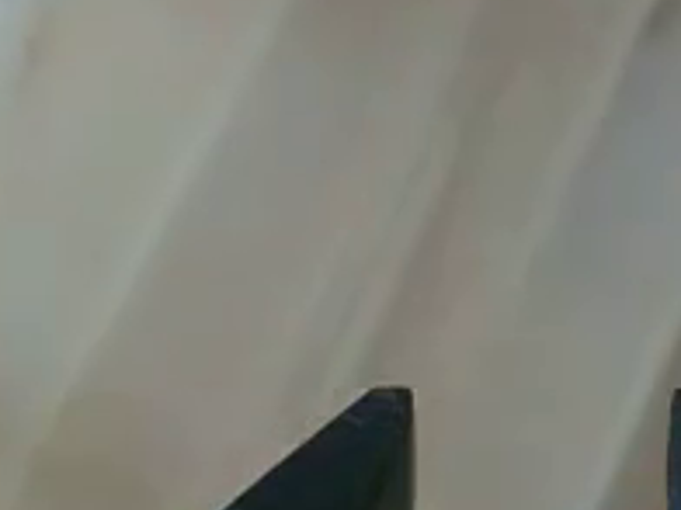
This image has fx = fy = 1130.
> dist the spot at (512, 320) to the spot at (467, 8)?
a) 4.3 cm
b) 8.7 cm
b
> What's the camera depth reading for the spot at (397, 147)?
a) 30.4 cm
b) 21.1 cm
a
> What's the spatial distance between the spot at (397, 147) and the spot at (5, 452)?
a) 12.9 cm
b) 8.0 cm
a
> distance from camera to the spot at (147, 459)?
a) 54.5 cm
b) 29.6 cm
b
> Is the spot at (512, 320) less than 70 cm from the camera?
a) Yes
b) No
a
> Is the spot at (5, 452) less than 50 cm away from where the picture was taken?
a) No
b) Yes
b
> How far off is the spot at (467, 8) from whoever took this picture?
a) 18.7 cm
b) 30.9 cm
b
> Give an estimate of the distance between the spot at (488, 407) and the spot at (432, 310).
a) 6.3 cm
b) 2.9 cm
b
